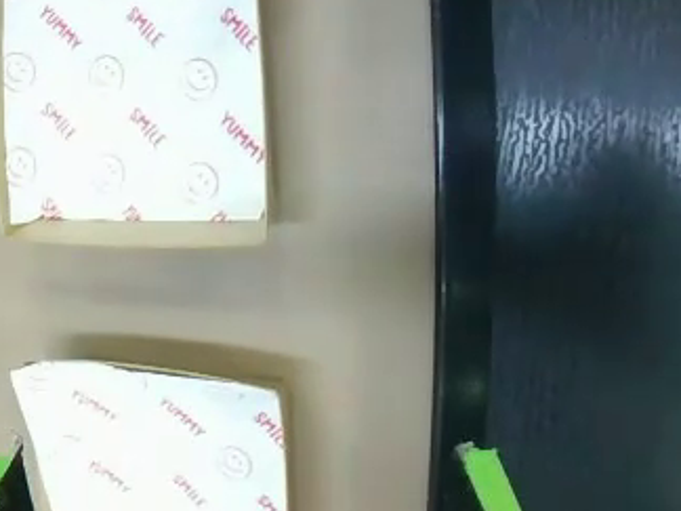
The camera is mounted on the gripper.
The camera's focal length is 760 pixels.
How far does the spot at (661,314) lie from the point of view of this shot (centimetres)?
Roughly 27.2 cm.
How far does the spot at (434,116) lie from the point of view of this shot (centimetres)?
Roughly 25.7 cm.
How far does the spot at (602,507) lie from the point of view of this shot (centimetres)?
Roughly 29.5 cm.
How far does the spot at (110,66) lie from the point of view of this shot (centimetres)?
Roughly 31.4 cm.
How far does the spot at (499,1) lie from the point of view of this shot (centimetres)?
Roughly 26.4 cm.
